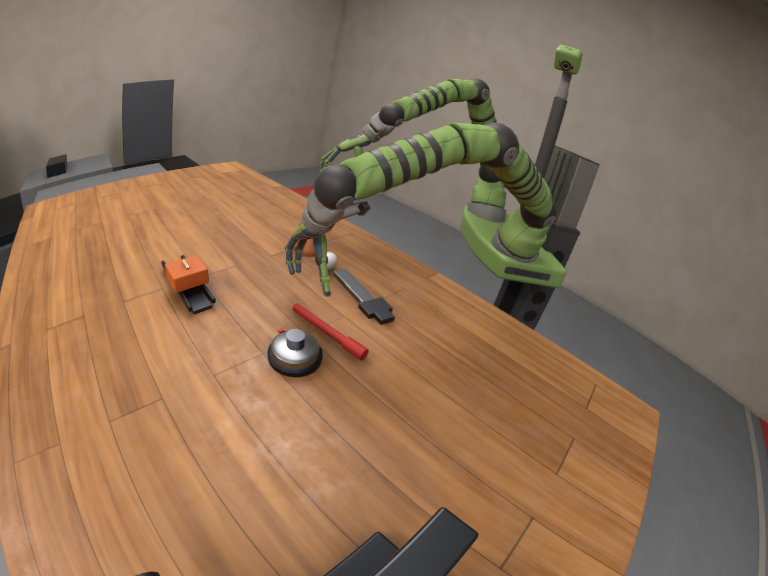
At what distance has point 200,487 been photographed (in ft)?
1.273

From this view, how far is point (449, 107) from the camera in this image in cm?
345.4

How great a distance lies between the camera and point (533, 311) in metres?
1.362

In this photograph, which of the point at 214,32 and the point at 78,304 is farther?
the point at 214,32

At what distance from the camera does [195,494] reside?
376 millimetres

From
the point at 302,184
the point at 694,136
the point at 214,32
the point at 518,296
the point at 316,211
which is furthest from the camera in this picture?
the point at 302,184

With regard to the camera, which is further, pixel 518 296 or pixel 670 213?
pixel 670 213

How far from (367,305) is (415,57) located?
3.910m

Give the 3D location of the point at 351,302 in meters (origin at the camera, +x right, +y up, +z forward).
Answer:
(-0.080, -0.036, 0.845)

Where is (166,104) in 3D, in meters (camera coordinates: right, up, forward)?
(-2.224, 1.877, 2.665)

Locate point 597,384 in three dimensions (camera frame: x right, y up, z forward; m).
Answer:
(0.543, -0.245, 0.733)

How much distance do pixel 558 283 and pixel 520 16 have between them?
3166 millimetres

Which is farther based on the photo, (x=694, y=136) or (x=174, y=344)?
(x=694, y=136)

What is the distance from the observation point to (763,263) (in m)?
1.666

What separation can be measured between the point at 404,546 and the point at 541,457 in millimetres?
459

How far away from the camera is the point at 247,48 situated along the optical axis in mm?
3325

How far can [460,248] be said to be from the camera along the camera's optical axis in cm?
345.1

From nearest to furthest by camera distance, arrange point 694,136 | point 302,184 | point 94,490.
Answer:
point 94,490, point 694,136, point 302,184

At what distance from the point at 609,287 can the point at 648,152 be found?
4.446 ft

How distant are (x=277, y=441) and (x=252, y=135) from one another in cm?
458.4

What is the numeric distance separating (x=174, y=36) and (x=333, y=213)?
4.044 metres

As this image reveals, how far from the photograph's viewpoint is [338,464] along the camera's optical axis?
0.479m

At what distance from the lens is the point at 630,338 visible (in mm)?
2605
